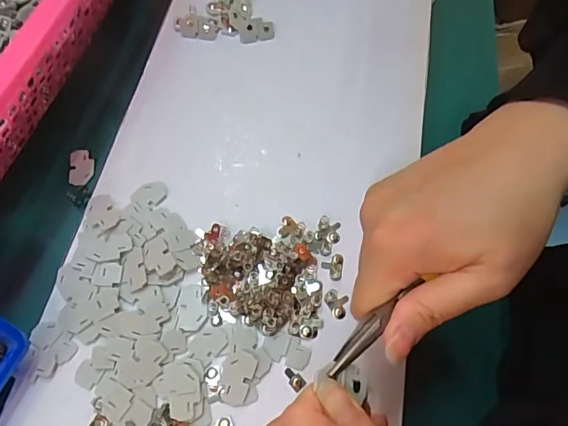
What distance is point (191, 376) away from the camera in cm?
24.4

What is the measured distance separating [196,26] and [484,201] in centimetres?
24.9

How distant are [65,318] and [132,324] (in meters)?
0.038

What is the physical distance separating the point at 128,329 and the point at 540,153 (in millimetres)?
225

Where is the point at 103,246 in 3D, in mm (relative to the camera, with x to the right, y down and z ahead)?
(-107, 20, 272)

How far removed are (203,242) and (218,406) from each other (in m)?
0.094

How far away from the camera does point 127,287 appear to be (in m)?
0.264

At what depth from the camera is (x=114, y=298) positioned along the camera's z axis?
25.9cm

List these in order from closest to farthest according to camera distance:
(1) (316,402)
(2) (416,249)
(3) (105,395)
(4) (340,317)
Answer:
(1) (316,402)
(2) (416,249)
(3) (105,395)
(4) (340,317)

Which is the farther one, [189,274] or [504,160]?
[189,274]

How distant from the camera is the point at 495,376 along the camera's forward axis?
0.903 feet

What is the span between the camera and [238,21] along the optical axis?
1.147 ft

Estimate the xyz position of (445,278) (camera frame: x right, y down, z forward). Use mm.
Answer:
(71, 29, 202)

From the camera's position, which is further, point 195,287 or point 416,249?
point 195,287

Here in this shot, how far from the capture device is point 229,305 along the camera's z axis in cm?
26.0

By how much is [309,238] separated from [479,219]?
0.376 ft

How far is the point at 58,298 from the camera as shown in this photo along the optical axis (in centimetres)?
26.1

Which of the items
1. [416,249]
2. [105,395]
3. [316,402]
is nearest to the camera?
[316,402]

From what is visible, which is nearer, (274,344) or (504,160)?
(504,160)

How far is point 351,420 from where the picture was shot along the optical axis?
178 millimetres

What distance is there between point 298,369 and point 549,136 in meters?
0.171

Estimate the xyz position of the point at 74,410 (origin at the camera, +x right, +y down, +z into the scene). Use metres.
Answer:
(-0.109, 0.103, 0.240)

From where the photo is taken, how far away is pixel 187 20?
0.341 m
